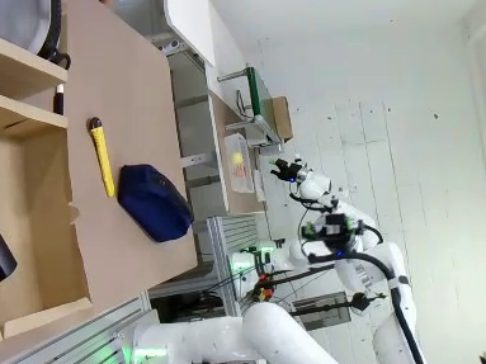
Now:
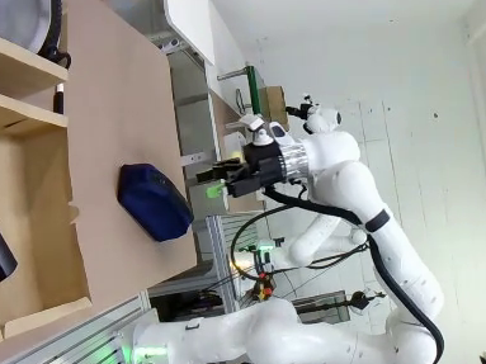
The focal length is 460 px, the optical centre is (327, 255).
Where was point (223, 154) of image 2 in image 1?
[224, 155]
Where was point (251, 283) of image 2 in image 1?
[252, 284]
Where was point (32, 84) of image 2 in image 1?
[32, 85]
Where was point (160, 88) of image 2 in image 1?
[160, 89]
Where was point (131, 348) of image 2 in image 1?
[131, 349]
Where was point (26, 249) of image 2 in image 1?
[26, 249]
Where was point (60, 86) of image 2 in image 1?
[60, 87]
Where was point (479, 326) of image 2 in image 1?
[479, 327]
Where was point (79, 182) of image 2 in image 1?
[79, 182]
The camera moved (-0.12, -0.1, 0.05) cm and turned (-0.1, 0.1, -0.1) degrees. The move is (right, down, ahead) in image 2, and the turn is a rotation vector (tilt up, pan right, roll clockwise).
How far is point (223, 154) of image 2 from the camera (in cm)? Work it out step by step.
Same point in image 1: (224, 155)
Lens distortion: small
With the camera's turn undone = (224, 155) rotated by (0.1, -0.1, 0.1) degrees = (223, 154)
Parallax in x = 223 − 223 = 0 px, too small to triangulate
Depth by eye ≈ 206.9 cm
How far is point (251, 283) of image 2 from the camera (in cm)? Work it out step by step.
Same point in image 1: (252, 284)
Lens distortion: small
With the camera's turn undone = (252, 284) rotated by (0.1, -0.1, 0.1) degrees = (251, 283)
Parallax in x = 251 − 251 = 0 px, too small to triangulate
Depth by eye ≈ 221.7 cm
